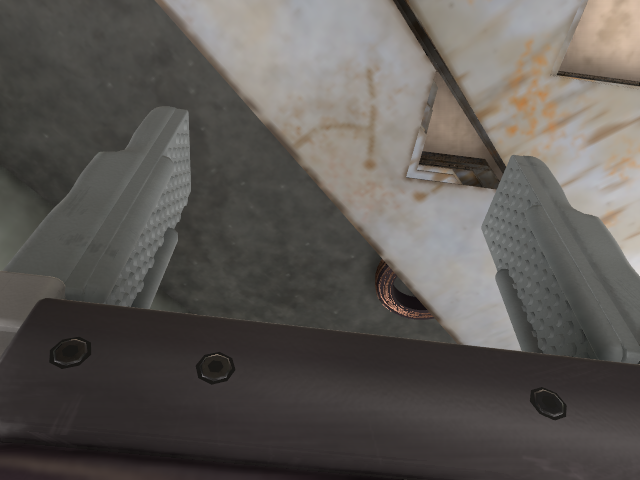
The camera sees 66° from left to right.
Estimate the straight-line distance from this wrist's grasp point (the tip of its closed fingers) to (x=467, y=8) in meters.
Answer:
0.164

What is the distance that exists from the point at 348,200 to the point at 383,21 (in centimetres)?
11.3

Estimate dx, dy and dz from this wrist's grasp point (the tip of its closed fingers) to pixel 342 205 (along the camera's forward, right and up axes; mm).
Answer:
(177, 7, 2)

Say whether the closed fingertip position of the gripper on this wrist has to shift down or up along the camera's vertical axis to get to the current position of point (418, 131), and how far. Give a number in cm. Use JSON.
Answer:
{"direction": "up", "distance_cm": 4.4}

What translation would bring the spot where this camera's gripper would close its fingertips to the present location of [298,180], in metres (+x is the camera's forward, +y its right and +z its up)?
(0.993, -0.058, 0.118)

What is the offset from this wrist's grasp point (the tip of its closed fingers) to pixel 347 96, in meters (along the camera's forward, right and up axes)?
(0.131, 0.008, 0.062)

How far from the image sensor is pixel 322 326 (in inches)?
57.13

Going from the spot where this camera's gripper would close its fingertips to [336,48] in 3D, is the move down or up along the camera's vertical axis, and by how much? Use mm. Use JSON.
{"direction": "up", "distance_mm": 83}

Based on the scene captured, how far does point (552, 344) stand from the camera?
11.2cm

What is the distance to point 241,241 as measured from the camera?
1.263 metres

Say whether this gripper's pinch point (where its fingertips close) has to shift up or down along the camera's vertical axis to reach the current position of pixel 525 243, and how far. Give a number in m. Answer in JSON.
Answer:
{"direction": "down", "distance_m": 0.022}

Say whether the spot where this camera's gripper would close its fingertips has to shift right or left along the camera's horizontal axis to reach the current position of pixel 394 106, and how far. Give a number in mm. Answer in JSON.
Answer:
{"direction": "right", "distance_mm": 36}

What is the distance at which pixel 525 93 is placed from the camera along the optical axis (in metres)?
0.287

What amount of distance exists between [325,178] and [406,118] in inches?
2.49

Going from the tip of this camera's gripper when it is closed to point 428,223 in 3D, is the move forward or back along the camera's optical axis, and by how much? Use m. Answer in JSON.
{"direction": "forward", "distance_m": 0.184}

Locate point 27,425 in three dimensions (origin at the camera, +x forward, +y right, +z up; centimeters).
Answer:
(5.3, -3.1, -2.0)

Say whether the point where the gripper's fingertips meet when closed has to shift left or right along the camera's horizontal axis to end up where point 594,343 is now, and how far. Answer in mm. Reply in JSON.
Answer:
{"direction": "right", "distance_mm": 44}

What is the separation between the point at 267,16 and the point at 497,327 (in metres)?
0.291

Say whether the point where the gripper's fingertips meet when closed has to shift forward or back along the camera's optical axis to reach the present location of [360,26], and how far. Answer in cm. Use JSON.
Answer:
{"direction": "forward", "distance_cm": 10.7}

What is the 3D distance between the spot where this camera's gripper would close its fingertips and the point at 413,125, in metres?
0.156
